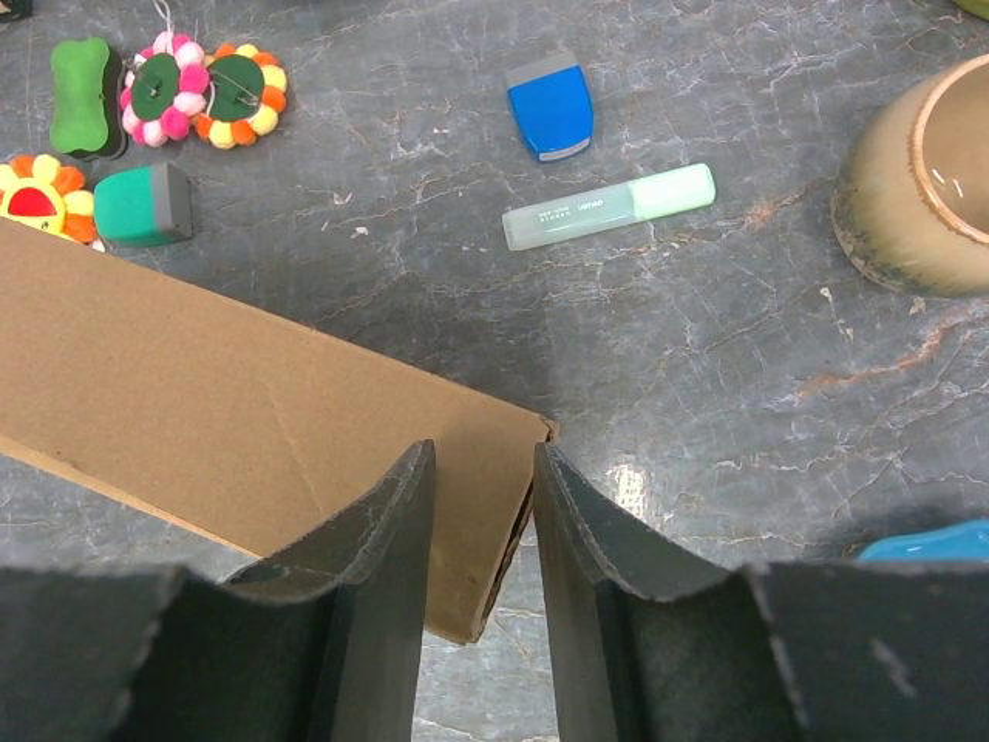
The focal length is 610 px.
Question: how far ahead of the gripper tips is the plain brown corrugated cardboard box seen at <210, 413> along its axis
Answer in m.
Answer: 0.016 metres

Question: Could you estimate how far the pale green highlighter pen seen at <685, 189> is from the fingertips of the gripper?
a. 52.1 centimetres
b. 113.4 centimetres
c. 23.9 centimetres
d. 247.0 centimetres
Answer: c. 23.9 centimetres

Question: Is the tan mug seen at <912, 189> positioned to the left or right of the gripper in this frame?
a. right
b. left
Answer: a. right

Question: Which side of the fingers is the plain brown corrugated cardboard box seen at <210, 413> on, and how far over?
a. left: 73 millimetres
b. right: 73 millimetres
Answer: a. left: 73 millimetres

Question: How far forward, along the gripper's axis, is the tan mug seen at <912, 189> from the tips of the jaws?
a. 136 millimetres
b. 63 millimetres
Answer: a. 136 millimetres

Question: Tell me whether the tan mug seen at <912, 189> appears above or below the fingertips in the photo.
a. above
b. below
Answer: a. above

